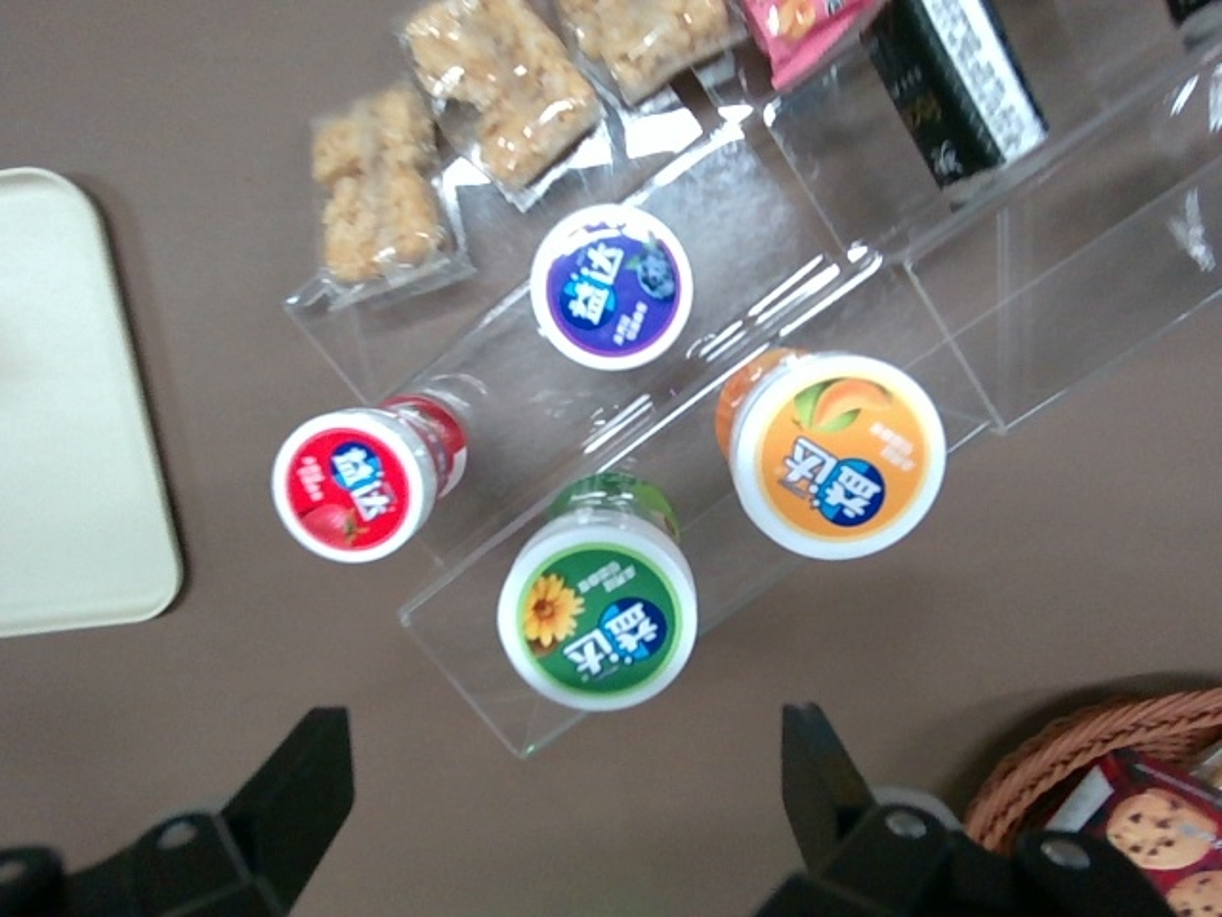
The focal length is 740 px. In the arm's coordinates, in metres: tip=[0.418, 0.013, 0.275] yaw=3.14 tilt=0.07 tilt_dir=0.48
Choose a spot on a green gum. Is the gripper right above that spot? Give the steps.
Green gum: pixel (596, 612)
Spot straight below the gripper: (595, 624)
Gap right in the image ≈ 0.000 m
Gap up in the image ≈ 0.003 m
Image right, in the arm's axes = (cos(yaw), sin(yaw)) = (cos(3.14), sin(3.14)) = (-1.000, 0.002)
Image up, in the arm's axes = (-sin(yaw), cos(yaw)) = (-0.002, -1.000)
Move = gap right × image right + gap up × image up = 0.000 × (-1.000, 0.002) + 0.003 × (-0.002, -1.000) = (0.000, -0.003) m
New position = tip + move = (0.418, 0.013) + (0.000, -0.003) = (0.418, 0.010) m
Length of the move = √(0.000² + (-0.003)²) = 0.003 m
Lined up (within 0.02 m)? 0.003 < 0.02, so yes
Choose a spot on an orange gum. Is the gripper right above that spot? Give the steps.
Orange gum: pixel (839, 453)
Spot straight below the gripper: (595, 624)
Gap right in the image ≈ 0.065 m
Gap up in the image ≈ 0.046 m
Image right, in the arm's axes = (cos(yaw), sin(yaw)) = (cos(3.14), sin(3.14)) = (-1.000, 0.002)
Image up, in the arm's axes = (-sin(yaw), cos(yaw)) = (-0.002, -1.000)
Move = gap right × image right + gap up × image up = 0.065 × (-1.000, 0.002) + 0.046 × (-0.002, -1.000) = (-0.065, -0.046) m
New position = tip + move = (0.418, 0.013) + (-0.065, -0.046) = (0.353, -0.033) m
Length of the move = √((-0.065)² + (-0.046)²) = 0.080 m
Lined up (within 0.02 m)? 0.080 ≥ 0.02, so no
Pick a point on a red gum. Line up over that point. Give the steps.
Red gum: pixel (359, 480)
Spot straight below the gripper: (595, 624)
Gap right in the image ≈ -0.090 m
Gap up in the image ≈ 0.030 m
Image right, in the arm's axes = (cos(yaw), sin(yaw)) = (cos(3.14), sin(3.14)) = (-1.000, 0.002)
Image up, in the arm's axes = (-sin(yaw), cos(yaw)) = (-0.002, -1.000)
Move = gap right × image right + gap up × image up = -0.090 × (-1.000, 0.002) + 0.030 × (-0.002, -1.000) = (0.090, -0.030) m
New position = tip + move = (0.418, 0.013) + (0.090, -0.030) = (0.508, -0.017) m
Length of the move = √(0.090² + (-0.030)²) = 0.095 m
Lined up before the move (within 0.02 m)? 0.095 ≥ 0.02, so no
